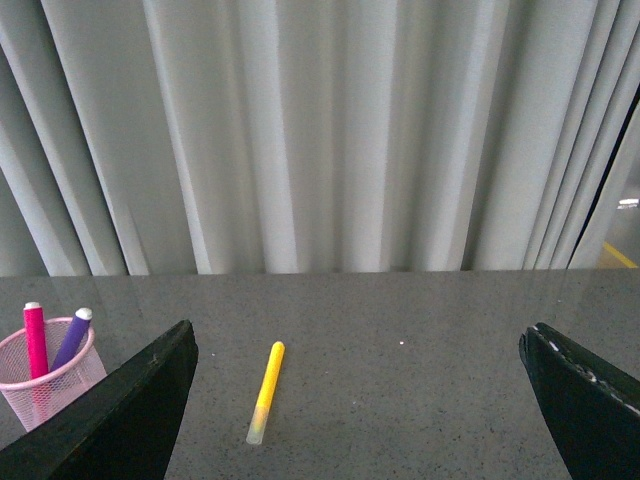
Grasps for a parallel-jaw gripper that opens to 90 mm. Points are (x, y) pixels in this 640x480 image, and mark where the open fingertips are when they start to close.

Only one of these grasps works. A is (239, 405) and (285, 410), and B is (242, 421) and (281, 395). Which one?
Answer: A

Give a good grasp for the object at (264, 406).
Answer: [[247, 383], [293, 388]]

